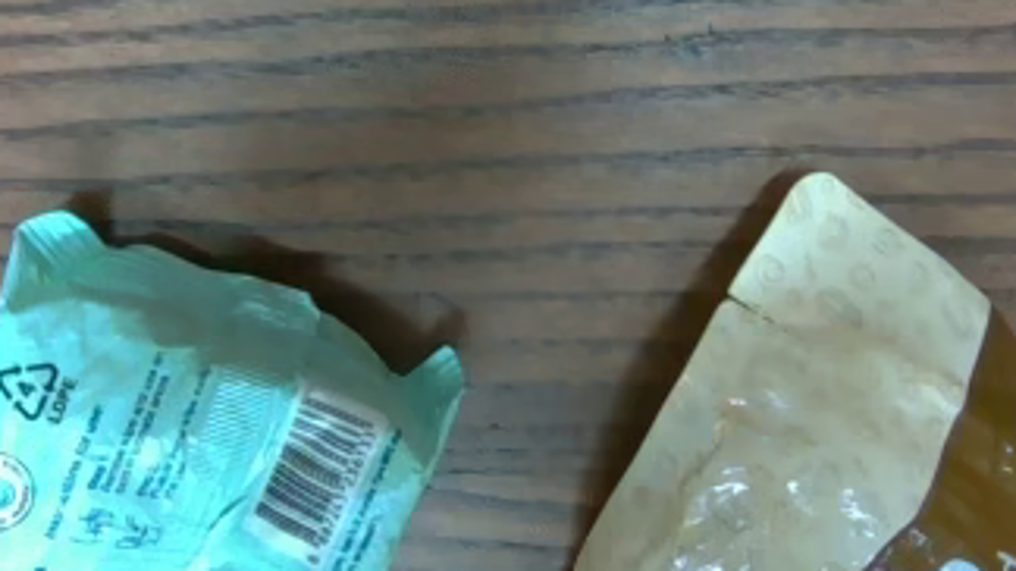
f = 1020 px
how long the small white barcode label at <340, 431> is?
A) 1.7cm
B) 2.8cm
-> B
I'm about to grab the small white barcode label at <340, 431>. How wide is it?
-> 1.4cm.
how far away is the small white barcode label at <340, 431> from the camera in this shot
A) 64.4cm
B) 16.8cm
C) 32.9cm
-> B
